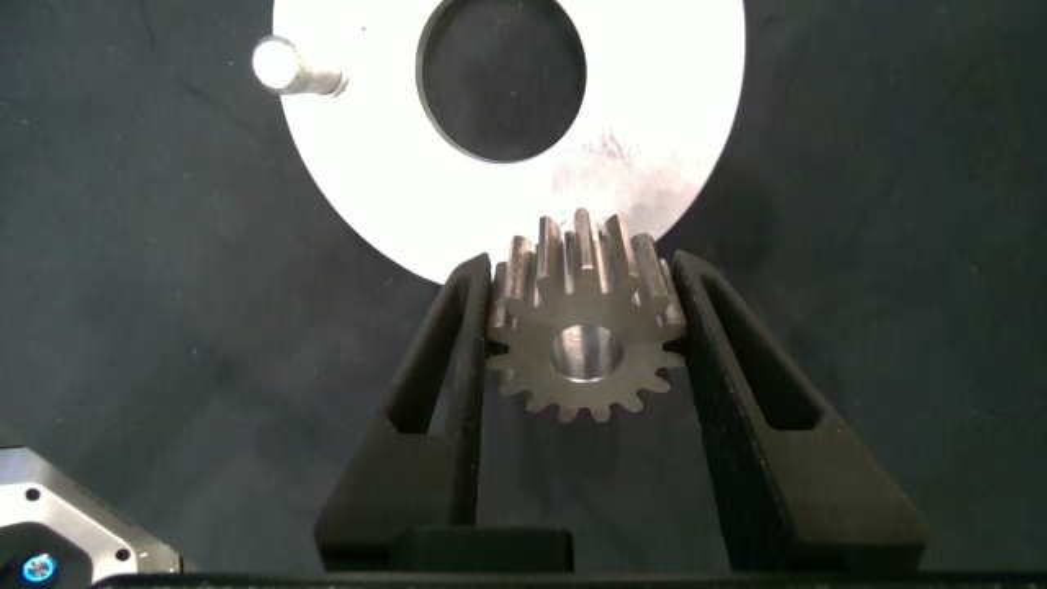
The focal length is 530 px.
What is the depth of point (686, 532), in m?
0.218
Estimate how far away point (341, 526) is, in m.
0.065
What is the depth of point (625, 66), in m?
0.152
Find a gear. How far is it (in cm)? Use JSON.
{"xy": [586, 313], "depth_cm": 10.1}
